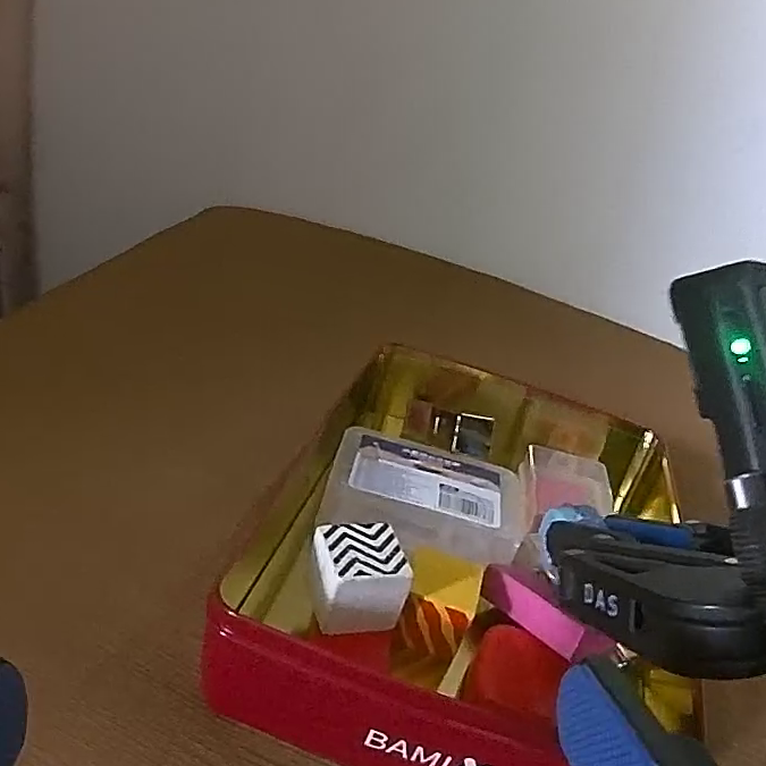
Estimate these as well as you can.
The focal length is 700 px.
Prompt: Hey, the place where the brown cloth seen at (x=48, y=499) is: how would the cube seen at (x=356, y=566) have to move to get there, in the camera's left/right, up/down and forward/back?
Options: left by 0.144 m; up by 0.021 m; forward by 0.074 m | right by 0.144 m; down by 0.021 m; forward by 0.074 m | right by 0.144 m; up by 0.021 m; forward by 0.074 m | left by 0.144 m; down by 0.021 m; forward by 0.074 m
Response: left by 0.144 m; up by 0.021 m; forward by 0.074 m

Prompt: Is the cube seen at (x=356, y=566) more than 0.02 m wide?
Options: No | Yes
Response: Yes

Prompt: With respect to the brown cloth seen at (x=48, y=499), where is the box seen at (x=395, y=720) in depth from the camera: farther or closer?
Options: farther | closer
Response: closer

